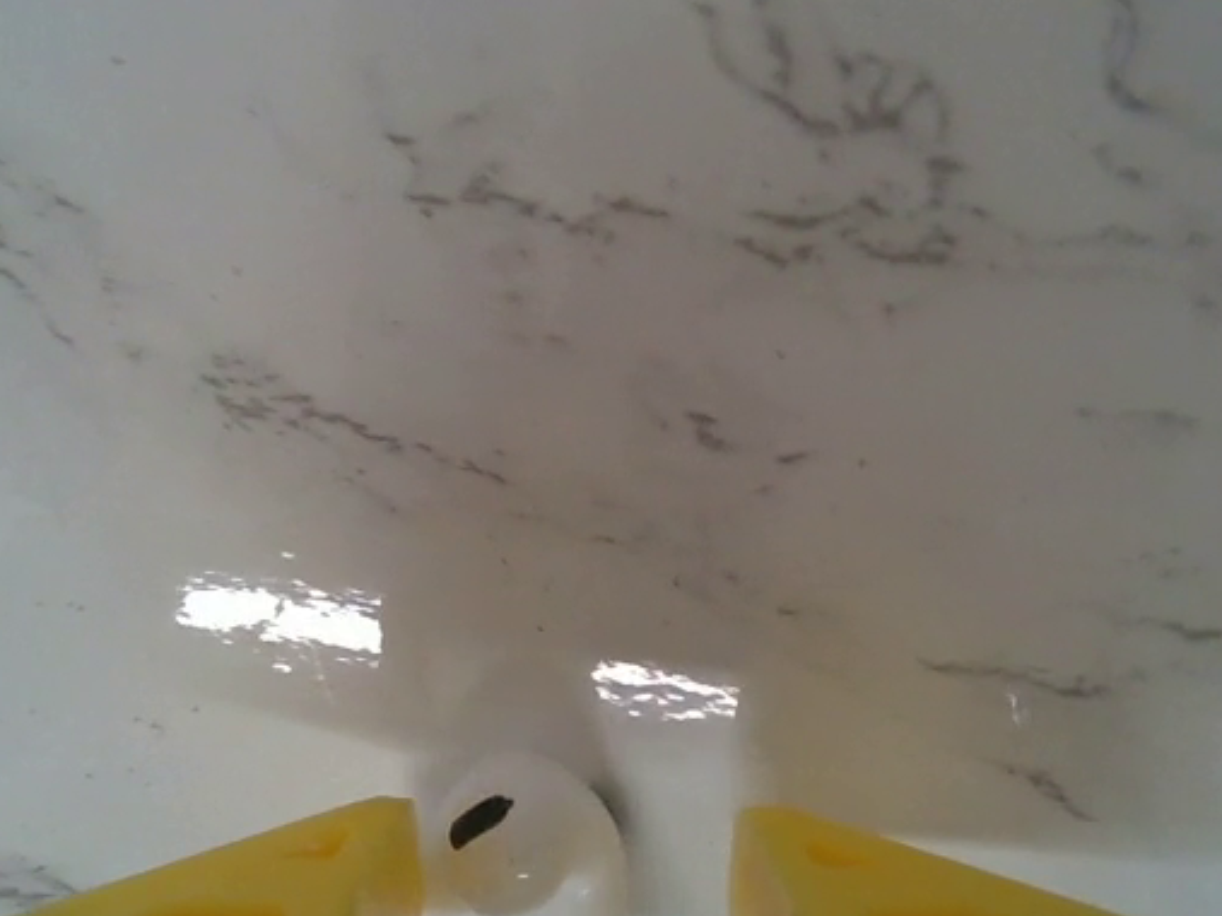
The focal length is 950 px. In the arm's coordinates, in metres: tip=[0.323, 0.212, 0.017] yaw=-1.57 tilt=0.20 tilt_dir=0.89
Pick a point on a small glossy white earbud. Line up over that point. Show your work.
Small glossy white earbud: at (504, 832)
Going straight down, the gripper lands at: (576, 837)
Gap right in the image ≈ -0.006 m
Gap up in the image ≈ 0.001 m
Image right, in the arm's axes = (cos(yaw), sin(yaw)) = (cos(-1.57), sin(-1.57)) = (0.001, -1.000)
Image up, in the arm's axes = (-sin(yaw), cos(yaw)) = (1.000, 0.001)
Move = gap right × image right + gap up × image up = -0.006 × (0.001, -1.000) + 0.001 × (1.000, 0.001) = (0.001, 0.006) m
New position = tip + move = (0.323, 0.212) + (0.001, 0.006) = (0.324, 0.218) m
Length of the move = √(0.001² + 0.006²) = 0.006 m
Lined up to begin with (within 0.02 m)? 0.006 < 0.02, so yes
